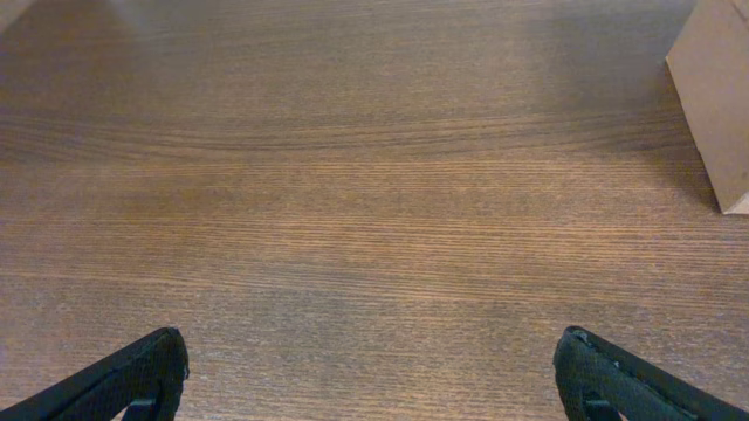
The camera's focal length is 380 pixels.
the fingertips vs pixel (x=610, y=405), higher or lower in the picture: Higher
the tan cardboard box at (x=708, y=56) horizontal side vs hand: Right
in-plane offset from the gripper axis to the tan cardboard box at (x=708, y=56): Right 19.4 centimetres; up 5.7 centimetres
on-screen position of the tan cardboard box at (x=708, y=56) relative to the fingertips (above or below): Above
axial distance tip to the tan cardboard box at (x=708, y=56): 16.5 centimetres
